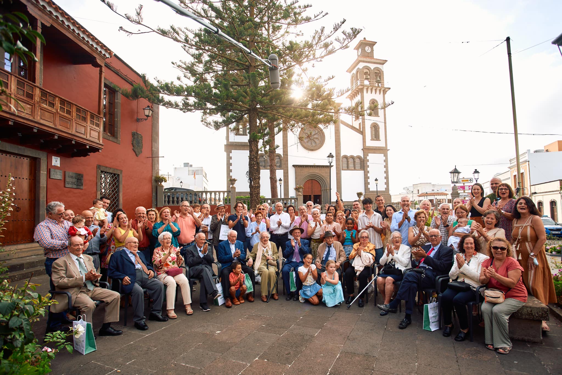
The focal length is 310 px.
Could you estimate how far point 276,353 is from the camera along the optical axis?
11.5ft

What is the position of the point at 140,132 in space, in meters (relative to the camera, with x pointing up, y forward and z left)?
(2.21, 12.72, 5.67)

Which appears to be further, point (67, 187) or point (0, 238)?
point (67, 187)

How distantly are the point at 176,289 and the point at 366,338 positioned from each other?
293cm

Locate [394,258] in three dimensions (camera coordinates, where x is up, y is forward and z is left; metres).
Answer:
(-1.14, 5.09, -1.83)

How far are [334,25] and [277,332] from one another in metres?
10.5

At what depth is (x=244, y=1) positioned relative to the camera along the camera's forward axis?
11.4 meters

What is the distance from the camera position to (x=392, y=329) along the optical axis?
4191 millimetres

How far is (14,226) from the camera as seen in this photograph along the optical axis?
7.27 metres

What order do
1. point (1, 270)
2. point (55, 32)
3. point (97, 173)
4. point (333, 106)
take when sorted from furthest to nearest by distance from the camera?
point (333, 106)
point (97, 173)
point (55, 32)
point (1, 270)

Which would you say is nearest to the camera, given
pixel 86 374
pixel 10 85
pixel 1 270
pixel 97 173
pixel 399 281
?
pixel 86 374

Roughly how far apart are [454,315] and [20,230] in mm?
9136

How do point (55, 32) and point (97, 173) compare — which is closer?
point (55, 32)

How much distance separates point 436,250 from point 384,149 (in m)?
25.6

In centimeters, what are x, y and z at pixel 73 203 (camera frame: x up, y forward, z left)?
(-47, 905, 596)

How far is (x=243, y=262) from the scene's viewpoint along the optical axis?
594cm

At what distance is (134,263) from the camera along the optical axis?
467 cm

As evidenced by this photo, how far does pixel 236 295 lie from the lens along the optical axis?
5555 millimetres

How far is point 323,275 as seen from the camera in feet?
17.4

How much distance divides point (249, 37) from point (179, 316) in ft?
30.7

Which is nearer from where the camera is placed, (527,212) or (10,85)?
(527,212)

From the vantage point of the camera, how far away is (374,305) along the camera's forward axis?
5176 mm

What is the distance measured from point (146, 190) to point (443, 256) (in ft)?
39.0
